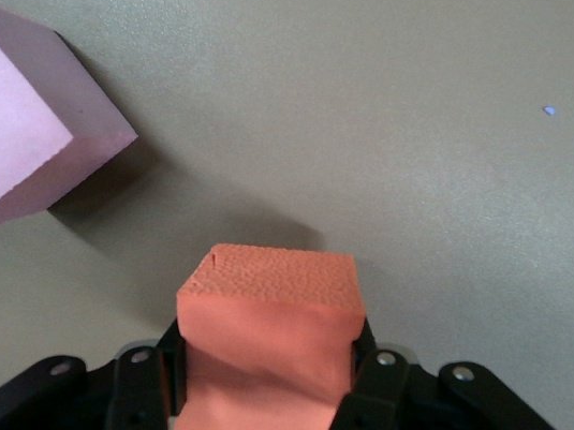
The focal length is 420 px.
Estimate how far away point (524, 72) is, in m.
0.194
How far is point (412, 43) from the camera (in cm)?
19.3
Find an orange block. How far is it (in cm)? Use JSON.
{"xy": [271, 316], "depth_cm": 12.5}
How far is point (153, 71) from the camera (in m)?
0.194
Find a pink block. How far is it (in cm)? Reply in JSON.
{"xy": [38, 127], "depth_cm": 13.9}
